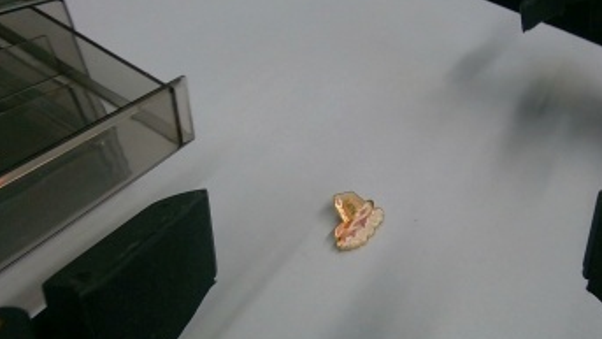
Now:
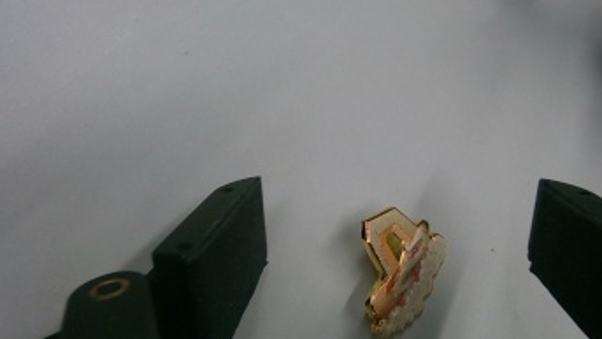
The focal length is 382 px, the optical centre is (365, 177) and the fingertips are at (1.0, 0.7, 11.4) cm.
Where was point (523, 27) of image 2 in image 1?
[464, 93]
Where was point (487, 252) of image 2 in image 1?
[412, 221]
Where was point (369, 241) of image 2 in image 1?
[336, 205]
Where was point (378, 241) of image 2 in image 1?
[341, 205]
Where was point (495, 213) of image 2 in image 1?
[420, 201]
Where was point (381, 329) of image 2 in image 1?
[340, 244]
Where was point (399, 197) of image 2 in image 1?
[355, 187]
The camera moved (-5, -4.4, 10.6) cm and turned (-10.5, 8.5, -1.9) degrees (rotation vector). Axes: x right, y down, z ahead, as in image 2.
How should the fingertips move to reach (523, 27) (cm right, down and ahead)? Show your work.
In image 1: (464, 93)
Lens distortion: small
Without the rotation = (464, 93) rotated by (10.5, -8.5, 1.9) degrees = (413, 22)
Shift in x = 413 - 523 = -110 px
Pixels from centre = 413 - 365 = 48 px
Depth = (focal length · move right - pixels from centre · move ahead) / shift = (382 · (-5) - 48 · 10.6) / (-110) = (-1910 - 508.8) / (-110) = -2418.8 / (-110) = 22.0 cm
Right of the camera = (x - centre x) · depth / focal length = (523 - 365) · 22.0 / 382 = 9.1 cm
Down from the camera = (y - centre y) · depth / focal length = (27 - 177) · 22.0 / 382 = -8.6 cm
From the fingertips = (right, down, depth) - fingertips = (9.1, -8.6, 22.0) - (1.0, 0.7, 11.4) = (8.1, -9.3, 10.6) cm
Between the fingers? no
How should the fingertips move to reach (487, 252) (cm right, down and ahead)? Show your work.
In image 1: (412, 221)
Lens distortion: small
Without the rotation = (412, 221) rotated by (10.5, -8.5, 1.9) degrees = (355, 151)
Shift in x = 355 - 487 = -132 px
Pixels from centre = 355 - 365 = -10 px
Depth = (focal length · move right - pixels from centre · move ahead) / shift = (382 · (-5) - (-10) · 10.6) / (-132) = (-1910 - (-106)) / (-132) = -1804 / (-132) = 13.7 cm
Right of the camera = (x - centre x) · depth / focal length = (487 - 365) · 13.7 / 382 = 4.4 cm
Down from the camera = (y - centre y) · depth / focal length = (252 - 177) · 13.7 / 382 = 2.7 cm
From the fingertips = (right, down, depth) - fingertips = (4.4, 2.7, 13.7) - (1.0, 0.7, 11.4) = (3.4, 2.0, 2.3) cm
Between the fingers? no
